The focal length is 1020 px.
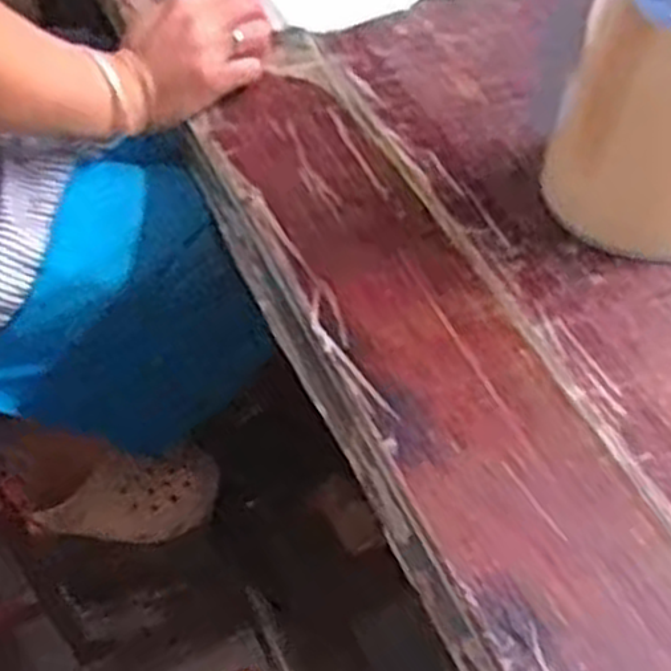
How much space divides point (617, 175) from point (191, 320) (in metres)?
0.348

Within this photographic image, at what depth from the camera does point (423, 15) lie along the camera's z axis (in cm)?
89.0

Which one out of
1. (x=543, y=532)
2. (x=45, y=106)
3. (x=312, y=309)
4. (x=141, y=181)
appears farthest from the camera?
(x=141, y=181)

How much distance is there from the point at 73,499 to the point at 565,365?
625 mm

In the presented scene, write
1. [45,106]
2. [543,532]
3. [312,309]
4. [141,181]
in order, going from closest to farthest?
1. [543,532]
2. [312,309]
3. [45,106]
4. [141,181]

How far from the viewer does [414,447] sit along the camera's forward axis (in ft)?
1.896

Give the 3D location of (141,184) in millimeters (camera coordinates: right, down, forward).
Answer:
(-147, -110, 793)

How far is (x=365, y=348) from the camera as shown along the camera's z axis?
63.0cm

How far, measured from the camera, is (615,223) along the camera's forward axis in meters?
0.685

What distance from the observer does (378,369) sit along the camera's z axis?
62.0 centimetres

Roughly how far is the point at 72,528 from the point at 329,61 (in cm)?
55.6

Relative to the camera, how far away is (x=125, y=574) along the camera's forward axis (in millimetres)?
1253

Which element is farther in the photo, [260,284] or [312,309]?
[260,284]

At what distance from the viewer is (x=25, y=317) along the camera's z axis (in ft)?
2.449

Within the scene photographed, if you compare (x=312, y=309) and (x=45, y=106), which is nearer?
(x=312, y=309)

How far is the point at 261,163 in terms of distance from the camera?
29.60 inches

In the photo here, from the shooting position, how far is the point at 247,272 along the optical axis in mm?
721

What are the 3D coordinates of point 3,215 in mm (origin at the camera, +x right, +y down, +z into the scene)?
(-239, -83, 753)

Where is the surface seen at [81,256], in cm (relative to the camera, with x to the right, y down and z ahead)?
(-18.1, -5.3, 74.0)

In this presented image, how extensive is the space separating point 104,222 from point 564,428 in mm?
372

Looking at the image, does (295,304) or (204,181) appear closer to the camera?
(295,304)

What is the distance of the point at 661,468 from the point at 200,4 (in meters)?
0.473

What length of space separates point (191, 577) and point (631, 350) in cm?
80.6
